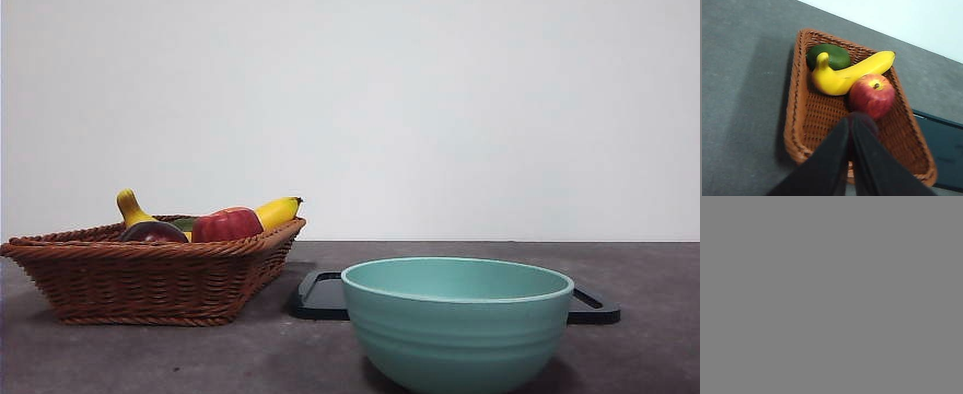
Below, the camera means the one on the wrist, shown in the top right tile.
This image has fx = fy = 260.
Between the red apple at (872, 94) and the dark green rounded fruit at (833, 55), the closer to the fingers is the red apple.
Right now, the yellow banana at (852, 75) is 32 cm from the gripper tips.
